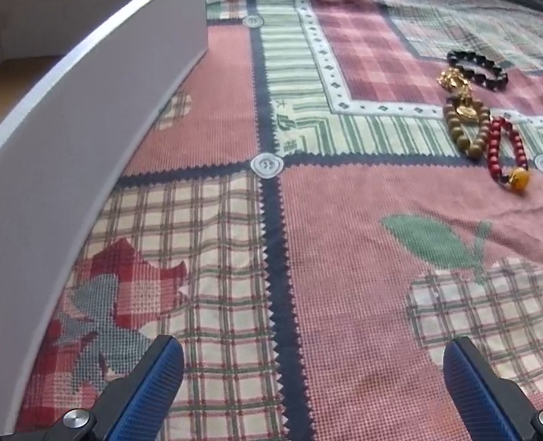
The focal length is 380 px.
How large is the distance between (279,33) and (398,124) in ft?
0.62

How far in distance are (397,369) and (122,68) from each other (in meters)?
0.25

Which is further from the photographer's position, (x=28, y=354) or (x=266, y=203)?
(x=266, y=203)

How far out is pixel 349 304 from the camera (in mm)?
200

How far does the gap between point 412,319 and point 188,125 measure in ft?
0.71

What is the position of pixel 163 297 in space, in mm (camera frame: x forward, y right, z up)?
(202, -61, -42)

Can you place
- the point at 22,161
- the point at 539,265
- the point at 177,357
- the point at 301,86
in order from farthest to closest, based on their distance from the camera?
the point at 301,86
the point at 539,265
the point at 22,161
the point at 177,357

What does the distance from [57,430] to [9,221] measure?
0.408 ft

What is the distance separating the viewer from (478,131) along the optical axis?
0.973ft

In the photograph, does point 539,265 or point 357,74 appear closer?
point 539,265

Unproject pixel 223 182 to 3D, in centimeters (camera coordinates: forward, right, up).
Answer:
(25.3, -3.3, 2.6)

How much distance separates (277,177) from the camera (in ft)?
0.84

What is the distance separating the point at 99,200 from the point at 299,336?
157 mm

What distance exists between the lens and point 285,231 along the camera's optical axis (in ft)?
0.75

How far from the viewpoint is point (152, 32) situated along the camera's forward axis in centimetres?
24.7

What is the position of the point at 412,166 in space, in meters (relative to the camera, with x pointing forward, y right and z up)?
(0.265, 0.104, 0.041)

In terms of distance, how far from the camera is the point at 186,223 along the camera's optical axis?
0.762 feet

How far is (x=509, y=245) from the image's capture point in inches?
8.74

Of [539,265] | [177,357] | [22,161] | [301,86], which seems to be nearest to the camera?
[177,357]

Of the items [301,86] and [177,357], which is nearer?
[177,357]

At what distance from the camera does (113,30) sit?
19.9cm

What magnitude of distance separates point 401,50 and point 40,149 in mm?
373

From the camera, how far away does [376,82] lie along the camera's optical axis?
0.33 meters
